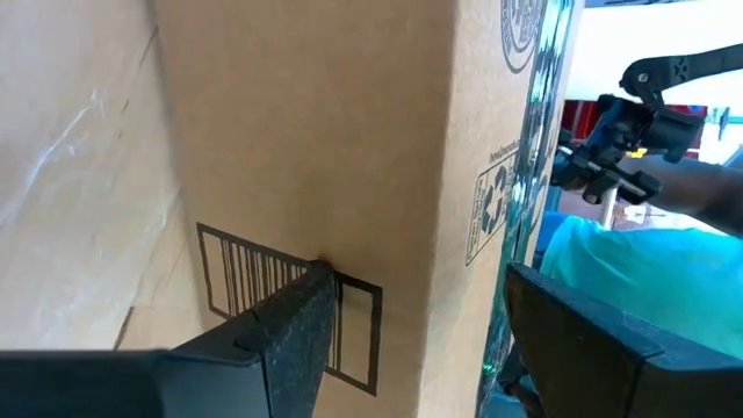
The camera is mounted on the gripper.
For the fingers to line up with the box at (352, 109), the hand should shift 1.5cm left.
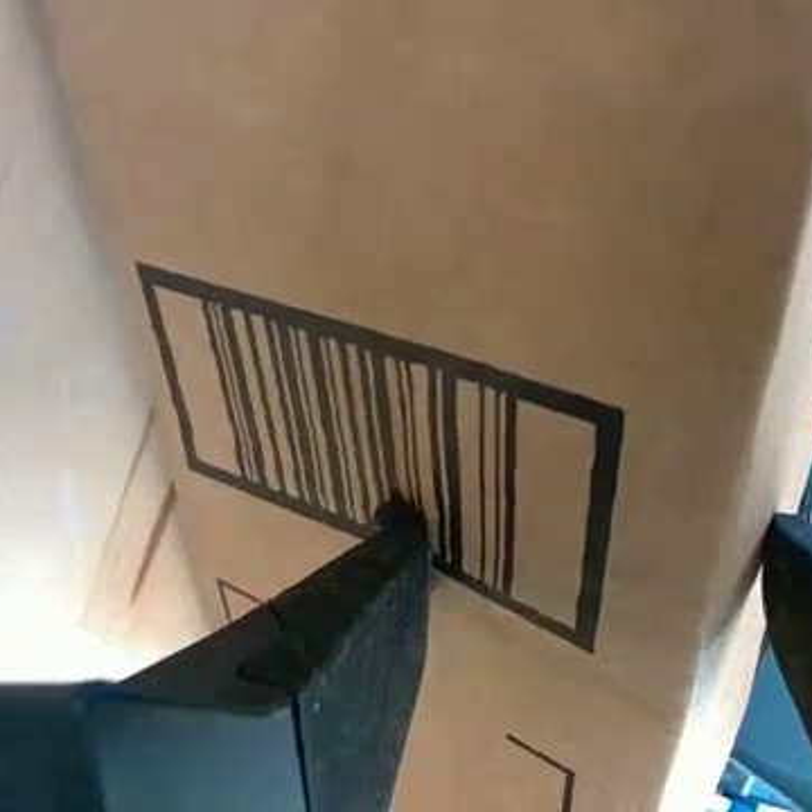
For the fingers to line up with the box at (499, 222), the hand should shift 1.1cm left.
